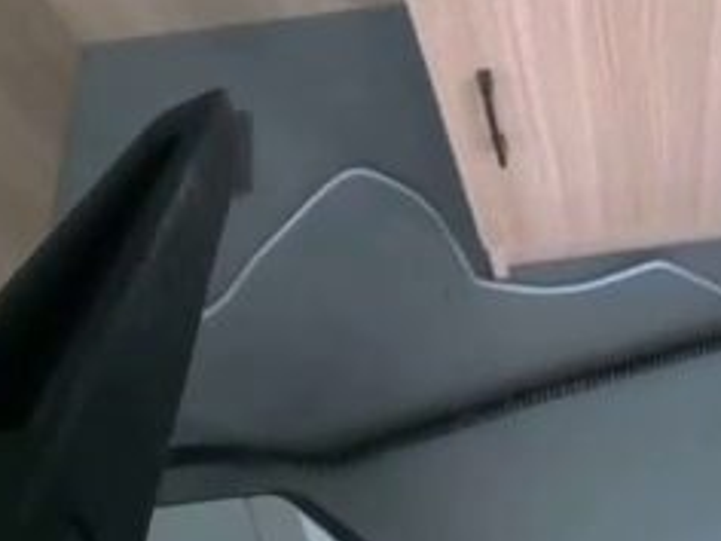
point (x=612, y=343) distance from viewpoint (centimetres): 103.7
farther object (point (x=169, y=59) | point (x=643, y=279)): point (x=169, y=59)
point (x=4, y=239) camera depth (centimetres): 112.6
